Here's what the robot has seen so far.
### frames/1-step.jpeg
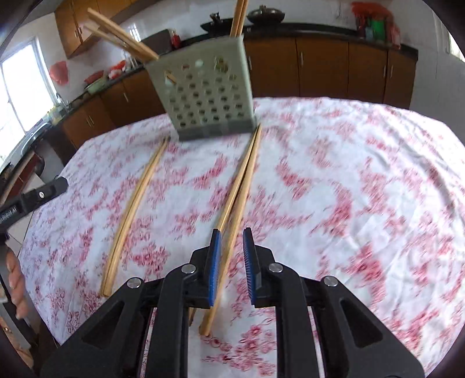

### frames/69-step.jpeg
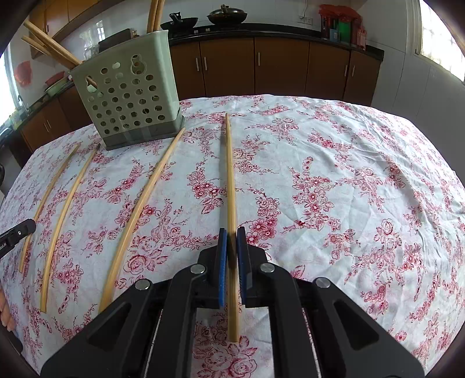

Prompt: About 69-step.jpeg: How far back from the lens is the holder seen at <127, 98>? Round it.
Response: About 17 centimetres

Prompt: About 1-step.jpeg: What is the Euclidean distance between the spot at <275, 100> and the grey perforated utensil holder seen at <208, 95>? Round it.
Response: About 16 centimetres

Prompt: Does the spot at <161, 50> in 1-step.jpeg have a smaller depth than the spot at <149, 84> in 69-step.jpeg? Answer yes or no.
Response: No

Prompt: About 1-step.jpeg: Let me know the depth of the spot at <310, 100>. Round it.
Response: About 30 centimetres

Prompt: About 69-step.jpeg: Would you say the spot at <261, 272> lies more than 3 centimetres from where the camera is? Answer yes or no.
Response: Yes

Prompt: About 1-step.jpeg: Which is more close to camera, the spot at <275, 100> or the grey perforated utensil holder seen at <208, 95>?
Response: The grey perforated utensil holder seen at <208, 95>

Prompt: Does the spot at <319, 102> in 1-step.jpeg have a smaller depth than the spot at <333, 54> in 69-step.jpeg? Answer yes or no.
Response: Yes

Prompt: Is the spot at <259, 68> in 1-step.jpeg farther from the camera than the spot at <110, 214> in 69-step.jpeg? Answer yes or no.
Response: Yes

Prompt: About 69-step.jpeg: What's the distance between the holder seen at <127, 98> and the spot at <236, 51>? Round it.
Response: About 117 centimetres

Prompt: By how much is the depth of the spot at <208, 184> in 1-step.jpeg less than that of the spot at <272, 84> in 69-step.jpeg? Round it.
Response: 98 centimetres

